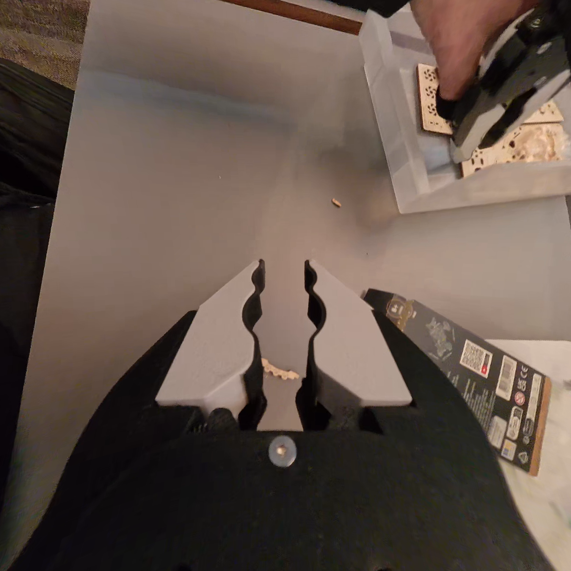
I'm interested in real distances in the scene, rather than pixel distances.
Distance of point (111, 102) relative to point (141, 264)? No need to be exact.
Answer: Roughly 6 inches.
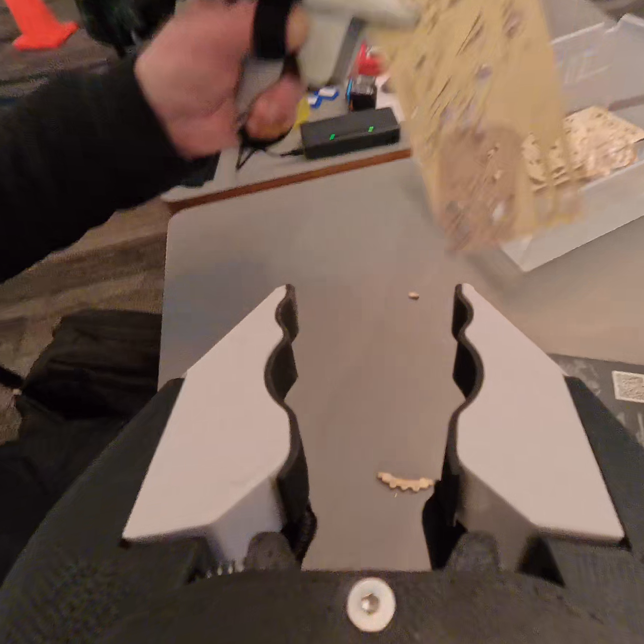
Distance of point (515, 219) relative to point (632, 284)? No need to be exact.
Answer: Roughly 8 inches.
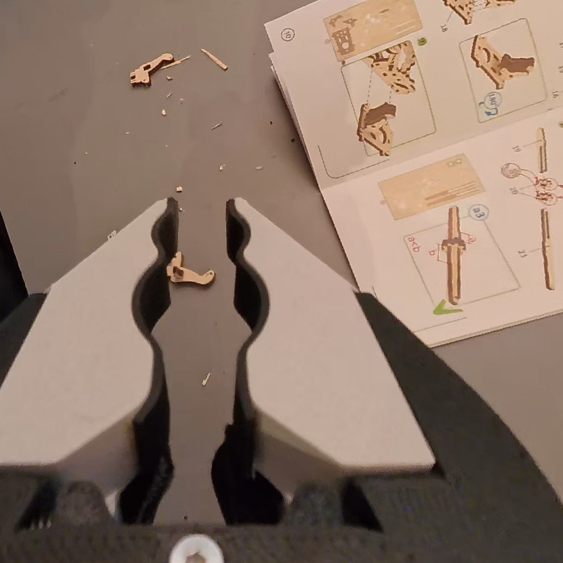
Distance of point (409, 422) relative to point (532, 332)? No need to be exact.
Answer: Roughly 6 inches.
